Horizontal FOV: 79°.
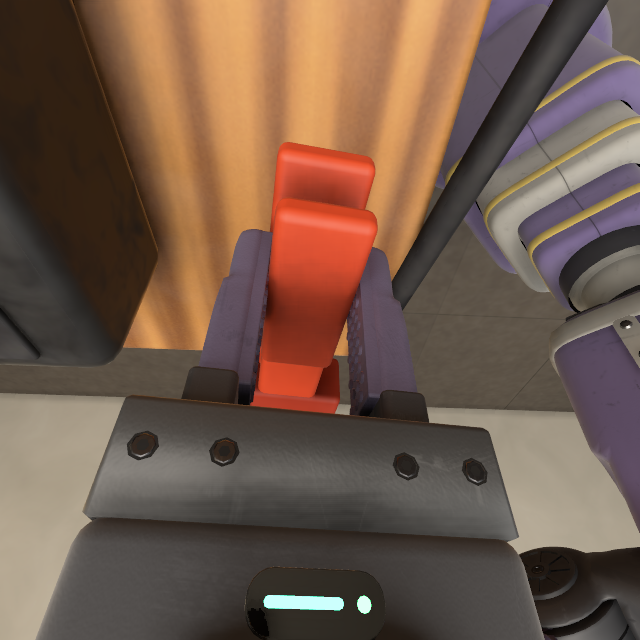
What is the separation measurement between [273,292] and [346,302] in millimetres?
22

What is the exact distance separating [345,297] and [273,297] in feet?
0.069

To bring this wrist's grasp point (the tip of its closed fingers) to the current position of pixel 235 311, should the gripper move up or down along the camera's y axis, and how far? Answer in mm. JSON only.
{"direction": "down", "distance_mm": 19}

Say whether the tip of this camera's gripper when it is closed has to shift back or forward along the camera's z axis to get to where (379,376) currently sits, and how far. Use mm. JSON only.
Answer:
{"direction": "back", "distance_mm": 36}

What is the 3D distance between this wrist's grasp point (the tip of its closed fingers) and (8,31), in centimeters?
16.8

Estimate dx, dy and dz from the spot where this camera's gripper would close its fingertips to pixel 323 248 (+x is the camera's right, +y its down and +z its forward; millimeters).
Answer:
(4, 3, -30)

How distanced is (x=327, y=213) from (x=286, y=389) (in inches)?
3.74

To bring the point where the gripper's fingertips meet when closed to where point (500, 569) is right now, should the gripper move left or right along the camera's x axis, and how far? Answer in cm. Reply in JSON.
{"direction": "right", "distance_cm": 3.0}

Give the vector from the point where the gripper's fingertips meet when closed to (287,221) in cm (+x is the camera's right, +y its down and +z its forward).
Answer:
(-0.5, -0.3, -3.6)

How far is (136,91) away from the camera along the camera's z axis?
0.251 metres

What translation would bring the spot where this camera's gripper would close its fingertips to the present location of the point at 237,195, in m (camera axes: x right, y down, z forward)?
(-0.063, -0.079, 0.180)

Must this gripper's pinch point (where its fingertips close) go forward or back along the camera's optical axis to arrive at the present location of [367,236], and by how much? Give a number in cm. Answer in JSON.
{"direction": "back", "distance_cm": 3.3}

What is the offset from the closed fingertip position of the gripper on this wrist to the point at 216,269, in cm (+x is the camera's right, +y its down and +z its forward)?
(-9.6, -2.8, 24.1)

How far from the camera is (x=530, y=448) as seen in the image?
2030mm

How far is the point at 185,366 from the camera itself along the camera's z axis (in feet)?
6.116

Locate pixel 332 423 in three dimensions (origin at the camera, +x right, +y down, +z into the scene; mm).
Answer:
(2, 19, 71)

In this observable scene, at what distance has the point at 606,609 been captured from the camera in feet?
0.845

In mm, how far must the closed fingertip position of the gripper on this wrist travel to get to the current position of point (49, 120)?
165

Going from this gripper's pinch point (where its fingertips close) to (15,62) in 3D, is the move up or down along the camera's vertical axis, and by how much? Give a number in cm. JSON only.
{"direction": "up", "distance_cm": 9.1}

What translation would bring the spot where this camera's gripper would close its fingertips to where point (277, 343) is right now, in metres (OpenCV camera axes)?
(-0.011, 0.029, 0.001)
